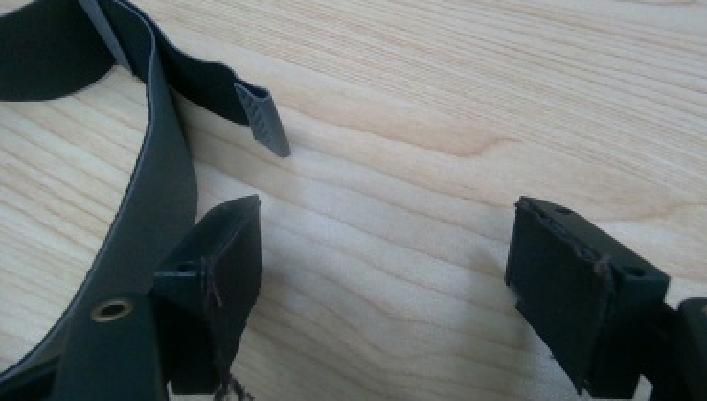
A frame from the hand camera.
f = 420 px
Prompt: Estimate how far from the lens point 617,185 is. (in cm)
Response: About 12.4 cm.

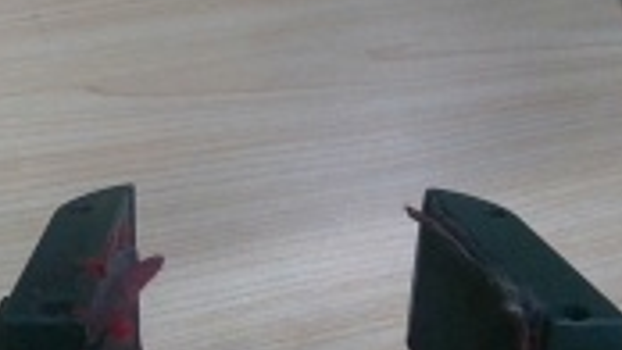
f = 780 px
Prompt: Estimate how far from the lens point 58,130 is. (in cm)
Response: About 19.9 cm.

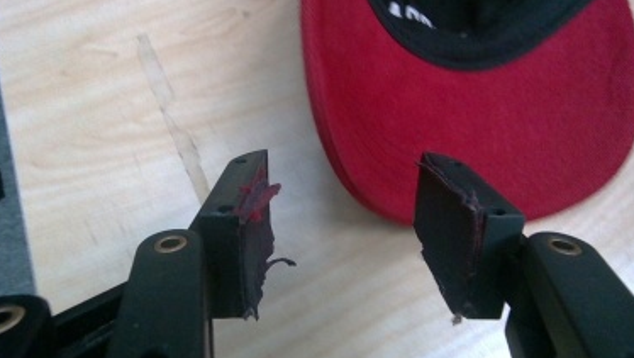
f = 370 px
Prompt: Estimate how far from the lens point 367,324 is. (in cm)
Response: About 15.1 cm.

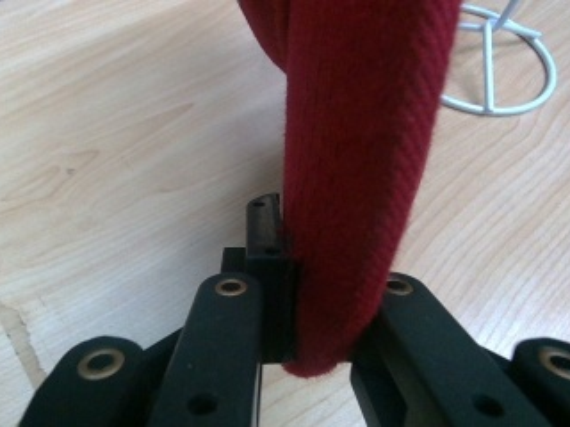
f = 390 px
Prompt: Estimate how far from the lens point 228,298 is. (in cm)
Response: About 7.2 cm.

